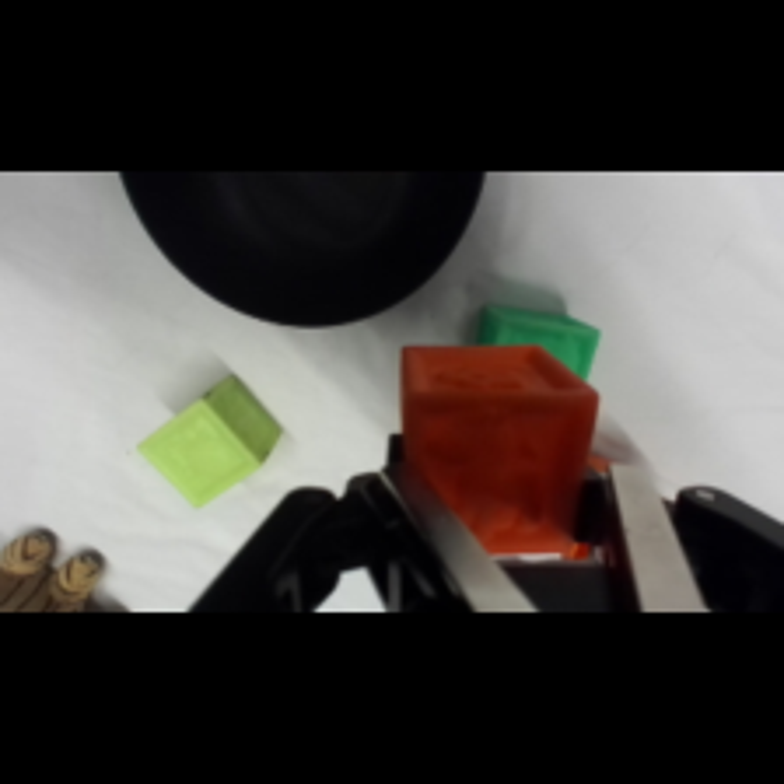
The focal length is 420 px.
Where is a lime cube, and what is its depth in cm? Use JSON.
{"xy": [211, 439], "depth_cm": 25.6}
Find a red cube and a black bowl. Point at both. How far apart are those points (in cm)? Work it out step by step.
Red cube: pixel (498, 439), depth ≈ 11.7 cm
Black bowl: pixel (302, 243), depth ≈ 26.5 cm
Gap across the image ≈ 13.8 cm
Depth gap = 26.5 - 11.7 = 14.8 cm
Distance = sqrt(gap across the image^2 + depth gap^2) = sqrt(13.8^2 + 14.8^2) = 20.2 cm
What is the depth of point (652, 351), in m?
0.284
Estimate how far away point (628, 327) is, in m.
0.280
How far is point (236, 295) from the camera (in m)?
0.220
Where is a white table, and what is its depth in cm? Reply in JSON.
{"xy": [71, 334], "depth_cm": 29.0}
